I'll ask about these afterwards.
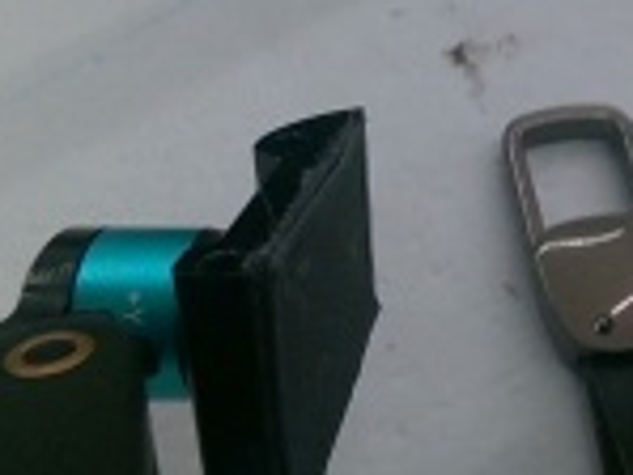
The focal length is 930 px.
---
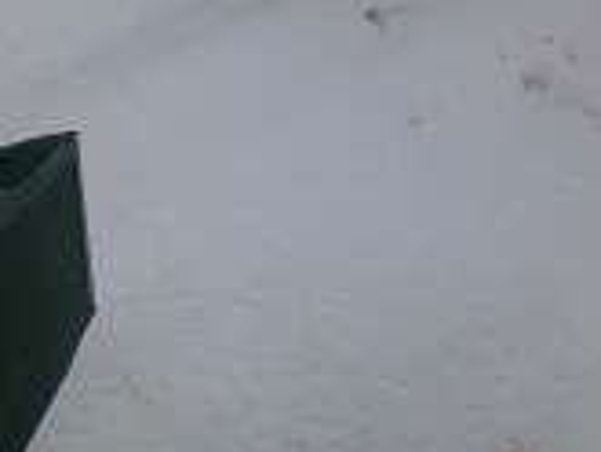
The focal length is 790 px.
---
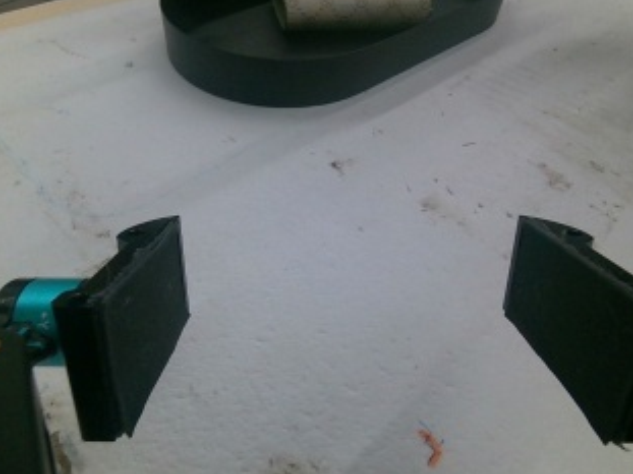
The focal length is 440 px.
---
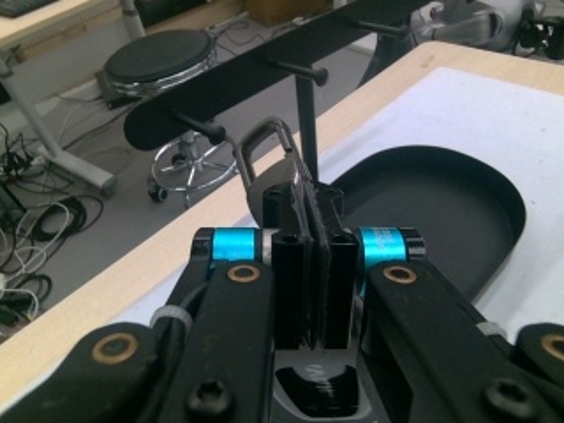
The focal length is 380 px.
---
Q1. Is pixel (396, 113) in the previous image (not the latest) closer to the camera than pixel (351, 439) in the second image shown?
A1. no

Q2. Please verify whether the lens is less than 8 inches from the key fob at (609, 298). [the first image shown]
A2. yes

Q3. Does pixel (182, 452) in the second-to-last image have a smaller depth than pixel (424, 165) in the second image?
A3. yes

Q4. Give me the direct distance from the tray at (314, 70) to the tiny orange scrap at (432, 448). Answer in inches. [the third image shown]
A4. 8

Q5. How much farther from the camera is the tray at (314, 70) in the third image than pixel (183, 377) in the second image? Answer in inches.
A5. 3

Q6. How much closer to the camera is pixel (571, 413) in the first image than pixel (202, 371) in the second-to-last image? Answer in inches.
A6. 1

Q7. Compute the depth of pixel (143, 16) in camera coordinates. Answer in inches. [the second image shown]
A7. 9

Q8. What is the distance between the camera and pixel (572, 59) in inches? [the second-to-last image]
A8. 13

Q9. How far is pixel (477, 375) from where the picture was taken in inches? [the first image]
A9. 5

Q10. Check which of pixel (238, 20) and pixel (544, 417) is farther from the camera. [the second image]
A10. pixel (238, 20)

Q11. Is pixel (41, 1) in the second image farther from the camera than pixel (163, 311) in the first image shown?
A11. yes

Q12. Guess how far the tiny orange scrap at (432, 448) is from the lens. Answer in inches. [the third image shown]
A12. 6

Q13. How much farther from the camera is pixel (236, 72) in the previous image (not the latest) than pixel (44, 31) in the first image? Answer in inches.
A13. 3

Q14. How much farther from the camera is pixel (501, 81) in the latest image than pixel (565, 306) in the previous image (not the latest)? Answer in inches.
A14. 17

